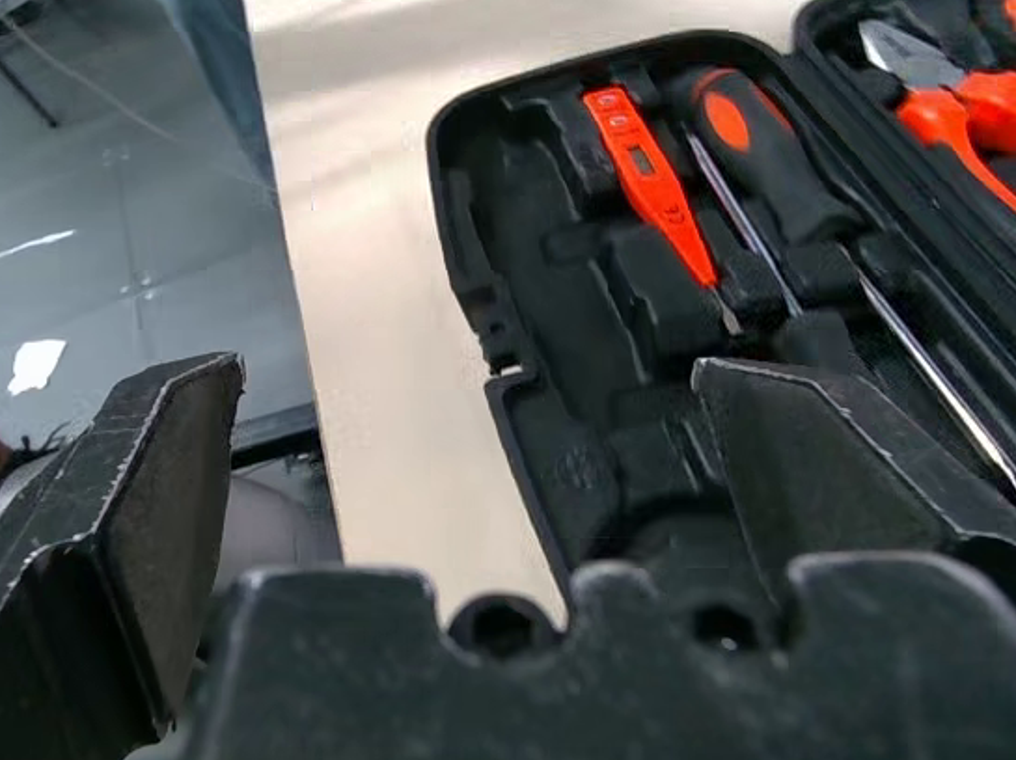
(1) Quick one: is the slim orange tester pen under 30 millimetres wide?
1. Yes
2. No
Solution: 1
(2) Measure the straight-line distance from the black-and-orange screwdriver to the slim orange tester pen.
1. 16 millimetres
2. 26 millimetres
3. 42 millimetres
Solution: 3
